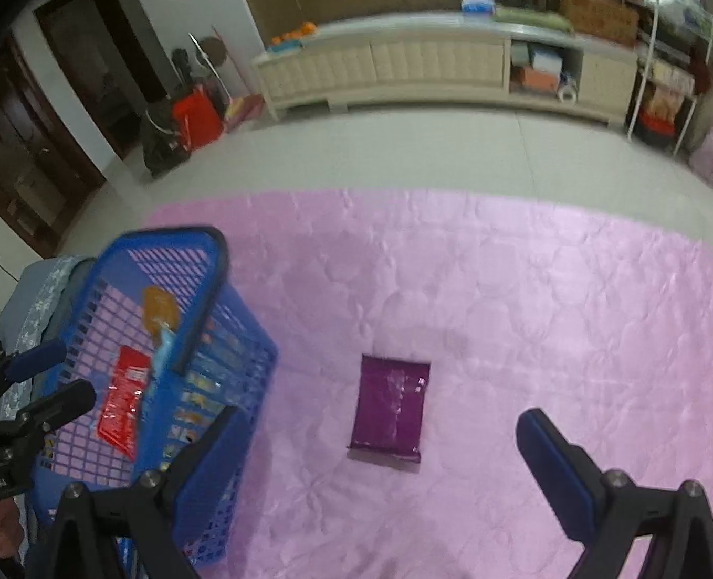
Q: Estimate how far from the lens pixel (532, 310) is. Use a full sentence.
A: Pixel (532, 310) has a depth from the camera of 0.238 m.
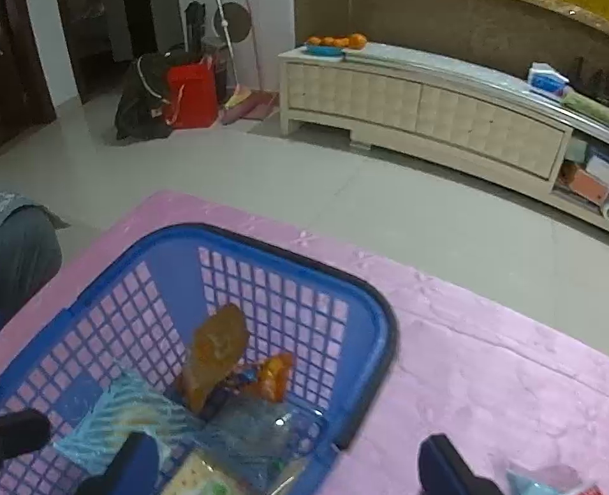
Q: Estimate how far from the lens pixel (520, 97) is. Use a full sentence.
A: Pixel (520, 97) has a depth from the camera of 1.133 m.
